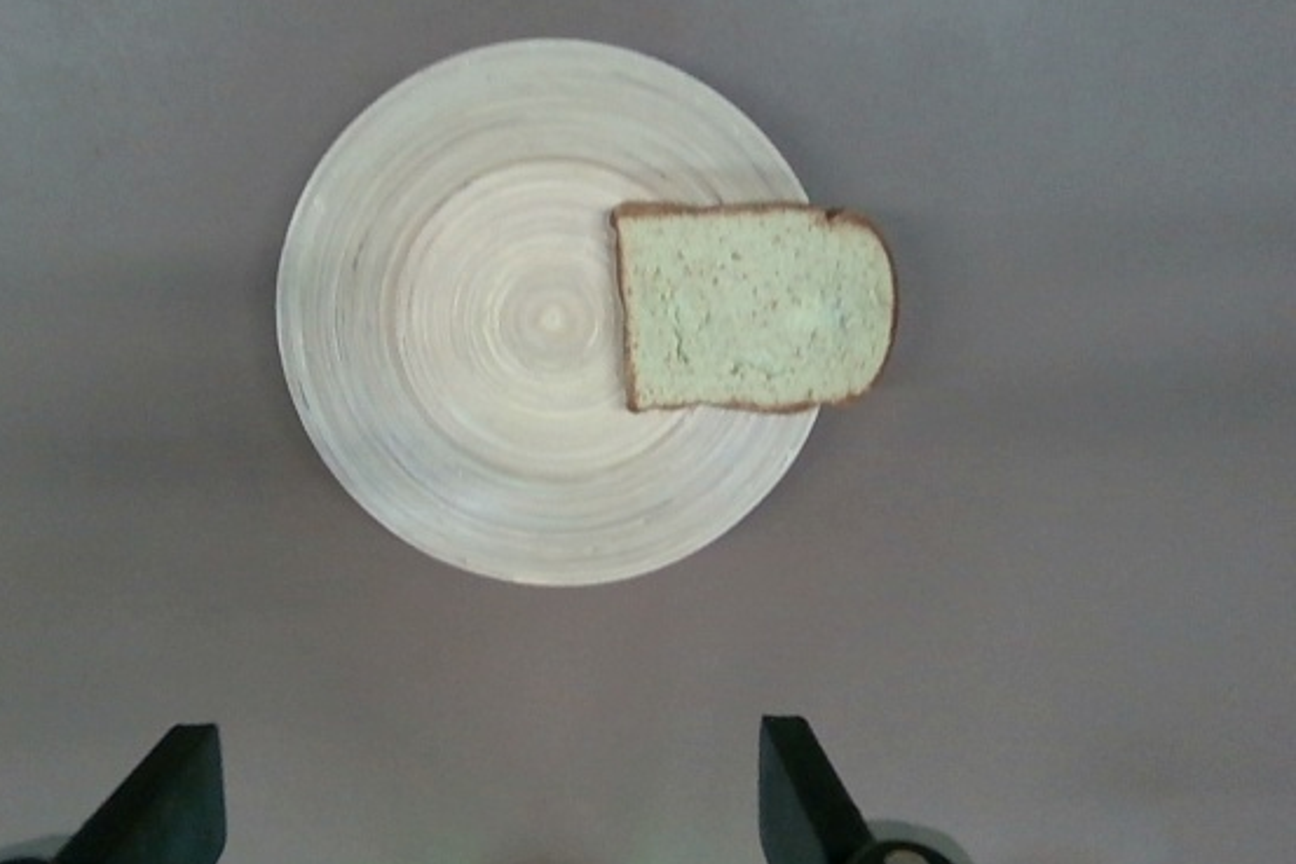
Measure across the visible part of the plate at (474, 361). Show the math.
Physical size ≈ 30.5 cm
Edges: (530, 40), (553, 585)
Apparent size = sqrt((553 - 530)^2 + (585 - 40)^2) = 545 px
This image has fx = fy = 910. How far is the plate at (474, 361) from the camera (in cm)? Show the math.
Distance from the camera = focal length * physical size / apparent size = 910 * 30.5 / 545 = 50.9 cm
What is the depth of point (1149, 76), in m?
0.47
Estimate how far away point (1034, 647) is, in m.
0.58
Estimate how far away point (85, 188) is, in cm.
51.1
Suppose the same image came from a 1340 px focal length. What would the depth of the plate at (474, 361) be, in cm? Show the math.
Distance from the camera = focal length * physical size / apparent size = 1340 * 30.5 / 545 = 75.0 cm
